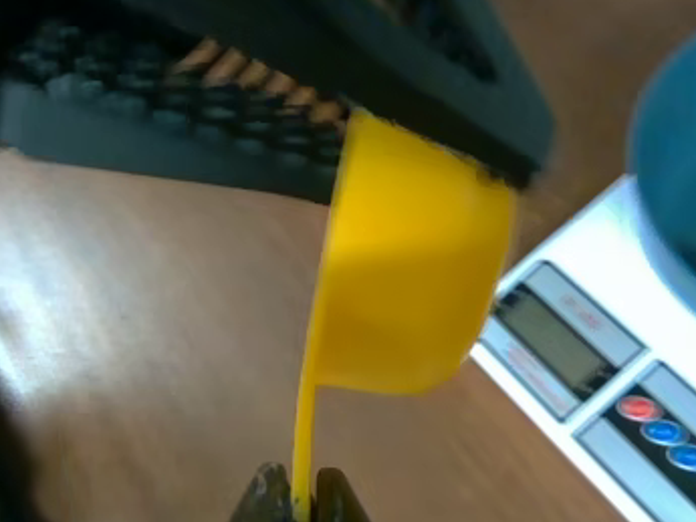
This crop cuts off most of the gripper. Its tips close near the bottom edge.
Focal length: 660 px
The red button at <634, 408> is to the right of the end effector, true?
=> Yes
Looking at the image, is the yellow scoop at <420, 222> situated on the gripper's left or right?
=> right
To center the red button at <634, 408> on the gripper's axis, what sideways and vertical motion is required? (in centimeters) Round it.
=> right by 15, down by 12
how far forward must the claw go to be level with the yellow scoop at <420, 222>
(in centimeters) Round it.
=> 2
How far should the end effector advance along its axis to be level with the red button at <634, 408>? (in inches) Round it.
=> 7
